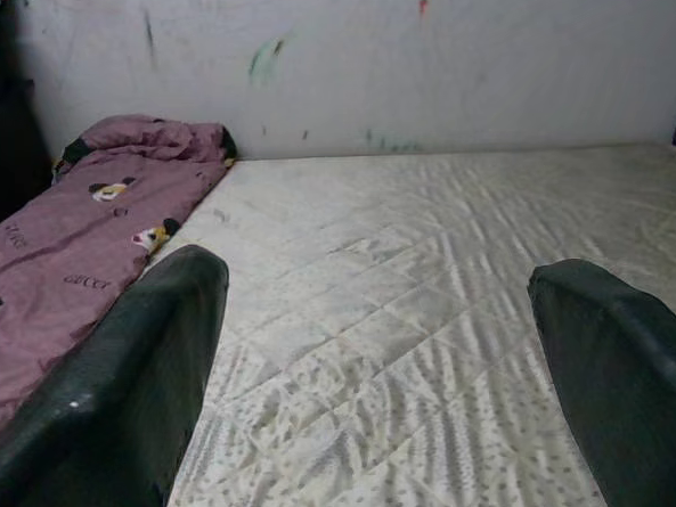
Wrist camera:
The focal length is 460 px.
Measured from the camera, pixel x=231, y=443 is fifty-three centimetres away.
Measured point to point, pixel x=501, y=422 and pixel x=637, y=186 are eighty centimetres apart.
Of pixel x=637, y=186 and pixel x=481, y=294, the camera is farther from pixel x=637, y=186.
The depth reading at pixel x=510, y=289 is seventy-four centimetres.
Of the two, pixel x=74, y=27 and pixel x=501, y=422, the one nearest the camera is pixel x=501, y=422.
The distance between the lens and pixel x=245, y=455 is fifty-one centimetres.
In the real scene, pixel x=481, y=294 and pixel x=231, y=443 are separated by forty-three centimetres, point to point.
